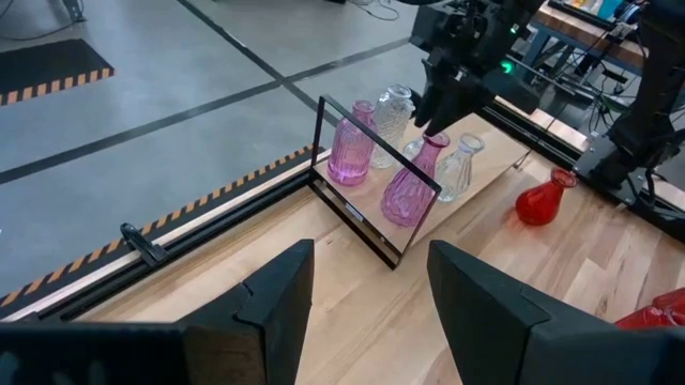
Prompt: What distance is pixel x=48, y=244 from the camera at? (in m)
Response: around 1.30 m

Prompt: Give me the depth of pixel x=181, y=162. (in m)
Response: around 1.68 m

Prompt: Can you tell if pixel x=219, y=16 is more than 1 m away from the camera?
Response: yes

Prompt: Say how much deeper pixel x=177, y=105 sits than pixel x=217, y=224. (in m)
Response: around 1.46 m

